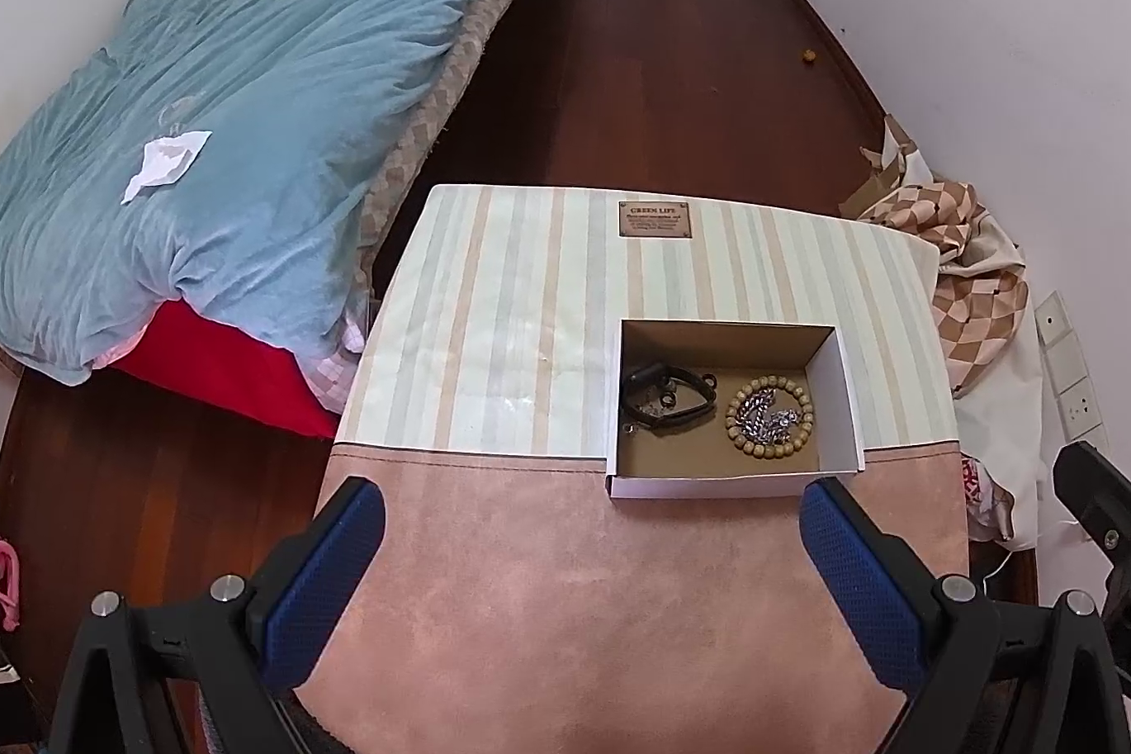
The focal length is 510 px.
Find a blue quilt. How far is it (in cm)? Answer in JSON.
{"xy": [294, 35], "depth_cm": 58.0}
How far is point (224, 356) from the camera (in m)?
0.524
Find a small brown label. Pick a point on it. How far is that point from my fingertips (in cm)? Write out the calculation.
Where the fingertips would meet: pixel (588, 465), depth: about 13.1 cm
Small brown label: pixel (642, 217), depth: about 52.1 cm
Ahead = object depth - fingertip depth = 52.1 - 13.1 = 39.0 cm
Right of the fingertips: about 5.7 cm
Down from the fingertips: about -15.5 cm
Straight-line distance = sqrt(ahead^2 + right^2 + down^2) = sqrt(39.0^2 + 5.7^2 + (-15.5)^2) = 42.4 cm
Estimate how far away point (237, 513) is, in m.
0.778
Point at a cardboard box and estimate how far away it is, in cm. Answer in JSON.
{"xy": [683, 463], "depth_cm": 38.8}
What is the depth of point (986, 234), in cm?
77.3
